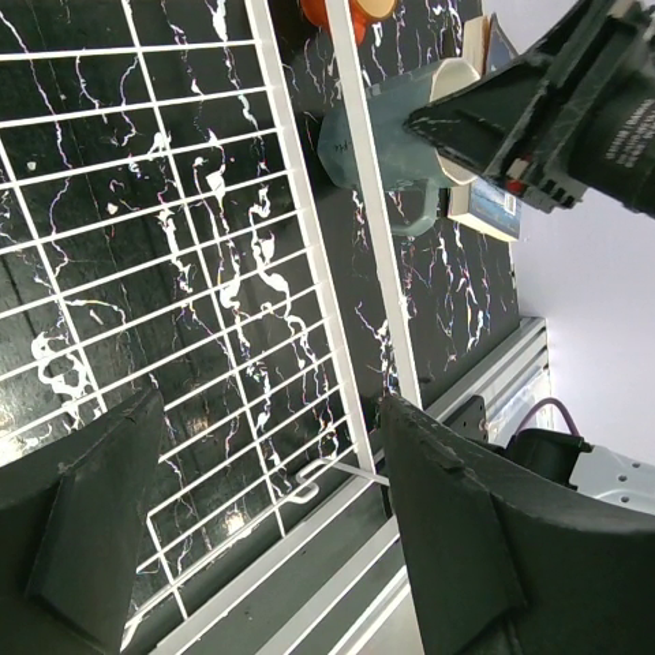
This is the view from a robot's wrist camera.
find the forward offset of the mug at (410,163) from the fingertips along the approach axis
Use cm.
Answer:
23.5
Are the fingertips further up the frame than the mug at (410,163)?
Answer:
no
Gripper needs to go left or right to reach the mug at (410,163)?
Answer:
right
